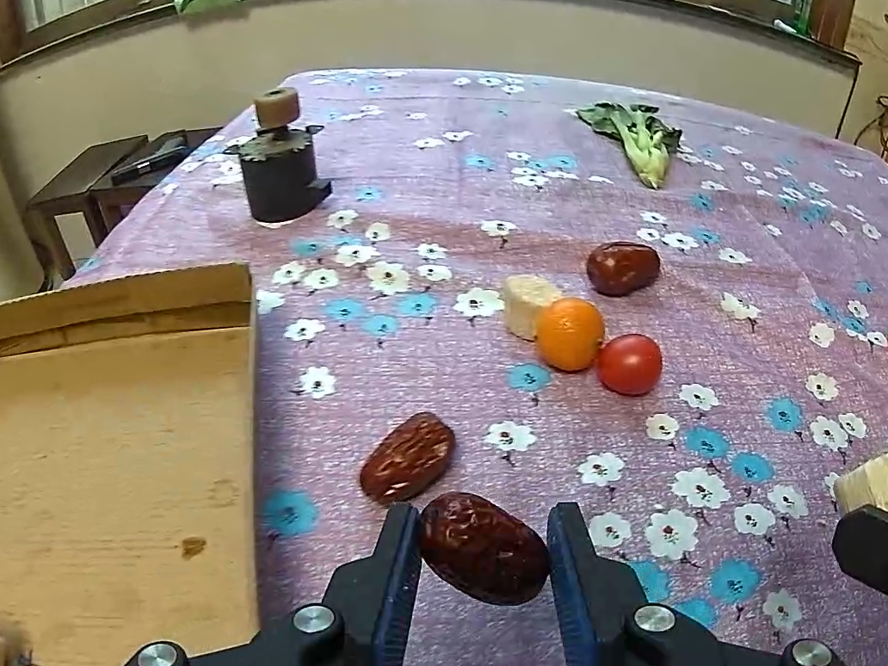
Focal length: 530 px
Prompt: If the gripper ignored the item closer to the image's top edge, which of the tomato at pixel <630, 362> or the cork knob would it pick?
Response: The tomato.

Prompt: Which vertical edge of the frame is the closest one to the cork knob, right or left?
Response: Left.

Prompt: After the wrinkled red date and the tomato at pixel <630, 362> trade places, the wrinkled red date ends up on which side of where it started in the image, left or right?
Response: Right.

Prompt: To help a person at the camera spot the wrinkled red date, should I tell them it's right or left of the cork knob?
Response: Right.

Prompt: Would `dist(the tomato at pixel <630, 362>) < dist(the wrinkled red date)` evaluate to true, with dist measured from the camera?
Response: No.

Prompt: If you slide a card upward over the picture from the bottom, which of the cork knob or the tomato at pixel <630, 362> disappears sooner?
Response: The tomato.

